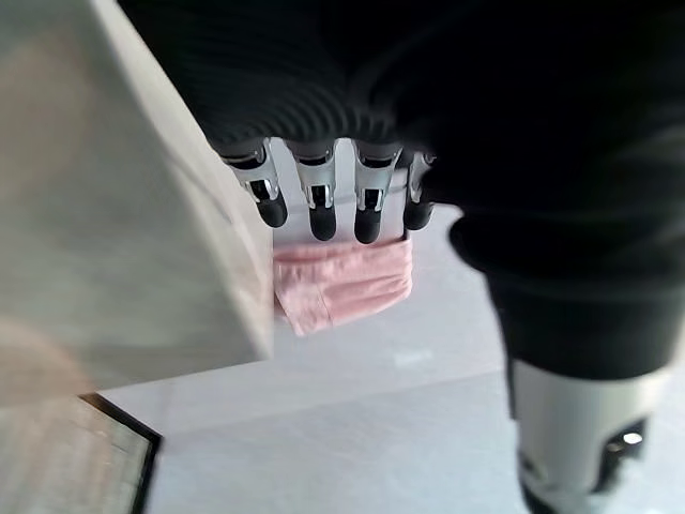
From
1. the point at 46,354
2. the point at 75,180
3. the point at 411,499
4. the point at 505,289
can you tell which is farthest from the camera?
the point at 411,499

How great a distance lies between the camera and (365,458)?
1.153 metres

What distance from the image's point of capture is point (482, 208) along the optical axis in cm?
6.0

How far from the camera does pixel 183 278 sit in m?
0.146

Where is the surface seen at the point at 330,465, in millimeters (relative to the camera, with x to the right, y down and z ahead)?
(-67, 642, 1143)

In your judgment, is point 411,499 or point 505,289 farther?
point 411,499

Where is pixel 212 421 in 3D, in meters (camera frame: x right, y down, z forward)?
(-0.489, 0.519, 1.203)

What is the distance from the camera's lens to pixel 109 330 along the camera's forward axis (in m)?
0.180

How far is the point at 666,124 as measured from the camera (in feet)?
0.150

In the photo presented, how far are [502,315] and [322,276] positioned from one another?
659 millimetres

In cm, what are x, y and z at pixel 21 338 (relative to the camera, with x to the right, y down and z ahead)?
(-18.4, 3.6, 18.9)

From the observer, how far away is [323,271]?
28.22 inches

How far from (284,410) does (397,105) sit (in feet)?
4.378

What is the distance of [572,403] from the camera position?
69 millimetres

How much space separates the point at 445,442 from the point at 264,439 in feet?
2.095

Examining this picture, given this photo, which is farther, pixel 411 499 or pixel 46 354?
pixel 411 499

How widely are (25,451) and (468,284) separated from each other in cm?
123.9

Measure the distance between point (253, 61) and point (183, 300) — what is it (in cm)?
12.0

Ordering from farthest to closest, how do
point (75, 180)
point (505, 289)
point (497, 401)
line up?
point (497, 401), point (75, 180), point (505, 289)

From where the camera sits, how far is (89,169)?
0.146 metres

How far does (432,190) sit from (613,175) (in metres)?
0.028

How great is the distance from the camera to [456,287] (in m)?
0.956

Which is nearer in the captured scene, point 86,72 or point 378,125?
point 378,125
